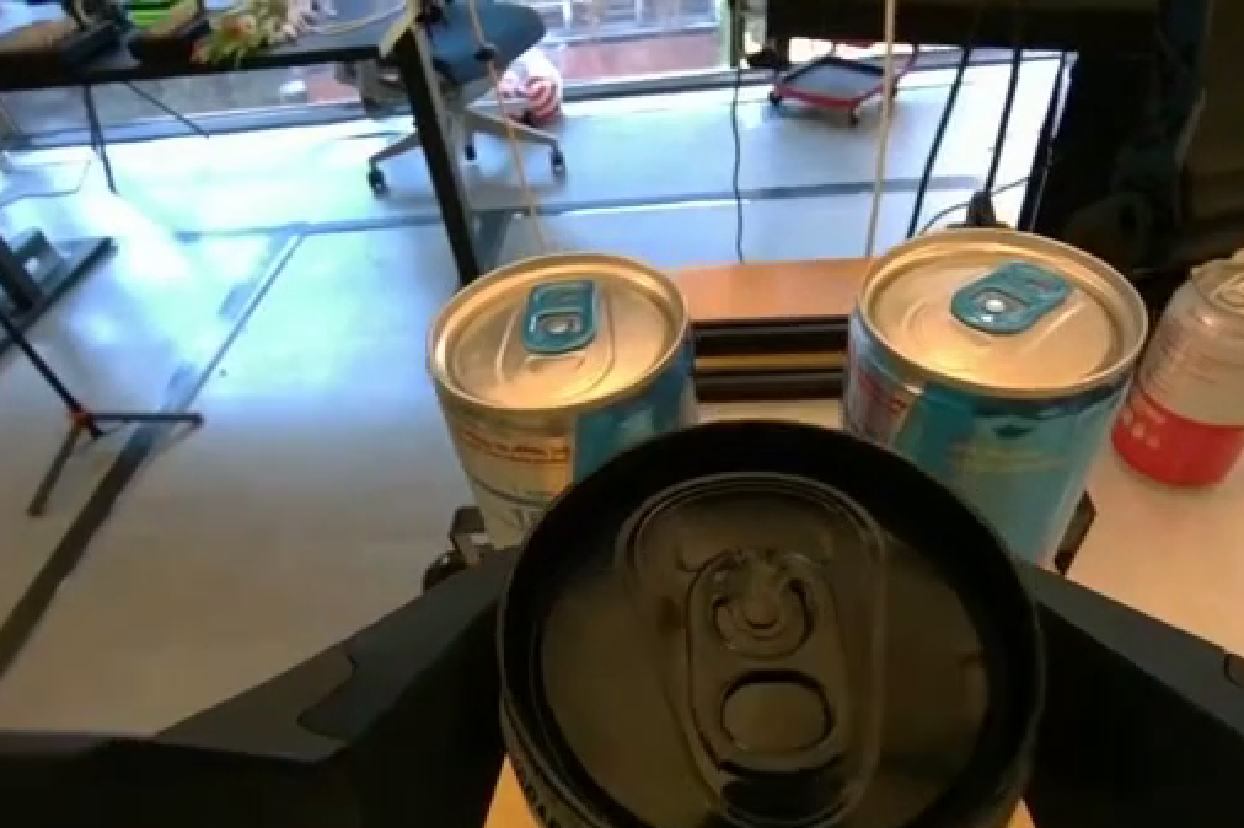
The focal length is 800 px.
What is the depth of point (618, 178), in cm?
270.2
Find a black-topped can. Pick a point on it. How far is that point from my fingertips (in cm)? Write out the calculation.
Where the fingertips would meet: pixel (722, 589), depth ≈ 11.0 cm
Black-topped can: pixel (765, 644), depth ≈ 8.0 cm
Ahead = object depth - fingertip depth = 8.0 - 11.0 = -3.0 cm
Right of the fingertips ≈ 0.2 cm
Down from the fingertips ≈ 0.1 cm
Total distance = √(ahead² + right² + down²) = √((-3.0)² + 0.2² + 0.1²) = 3.0 cm
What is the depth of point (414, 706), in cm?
6.9
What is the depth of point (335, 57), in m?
1.51
